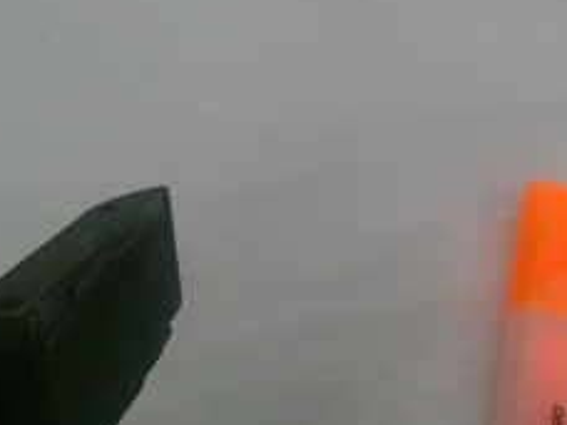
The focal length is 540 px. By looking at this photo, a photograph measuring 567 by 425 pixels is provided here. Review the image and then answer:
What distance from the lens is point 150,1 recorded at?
9.00 inches

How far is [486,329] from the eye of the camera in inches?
5.47

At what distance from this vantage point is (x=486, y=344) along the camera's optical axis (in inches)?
5.38

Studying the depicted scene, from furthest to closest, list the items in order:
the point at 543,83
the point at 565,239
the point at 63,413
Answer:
the point at 543,83
the point at 565,239
the point at 63,413

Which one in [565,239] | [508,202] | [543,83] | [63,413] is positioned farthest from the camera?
[543,83]

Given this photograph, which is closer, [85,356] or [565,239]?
[85,356]

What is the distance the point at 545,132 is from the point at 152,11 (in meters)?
0.160

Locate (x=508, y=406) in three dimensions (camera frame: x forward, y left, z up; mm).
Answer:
(117, -51, -44)

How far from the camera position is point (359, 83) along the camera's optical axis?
0.193 metres

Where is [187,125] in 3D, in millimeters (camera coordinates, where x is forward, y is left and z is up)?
(190, 31, 30)

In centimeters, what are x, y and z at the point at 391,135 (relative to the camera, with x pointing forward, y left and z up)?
(17.8, -3.7, 2.6)

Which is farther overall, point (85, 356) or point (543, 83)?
point (543, 83)

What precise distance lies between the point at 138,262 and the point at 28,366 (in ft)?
0.074

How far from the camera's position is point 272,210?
0.548 feet

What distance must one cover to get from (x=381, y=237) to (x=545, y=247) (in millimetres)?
47

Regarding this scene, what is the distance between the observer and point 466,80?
0.188m

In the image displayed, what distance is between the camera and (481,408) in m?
0.129

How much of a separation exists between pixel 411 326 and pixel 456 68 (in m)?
0.103

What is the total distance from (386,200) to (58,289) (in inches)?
4.46

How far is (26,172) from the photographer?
18.5 centimetres

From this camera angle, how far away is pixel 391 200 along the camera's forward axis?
0.164 meters

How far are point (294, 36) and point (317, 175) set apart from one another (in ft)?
0.223

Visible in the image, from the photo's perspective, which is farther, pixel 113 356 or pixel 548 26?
pixel 548 26
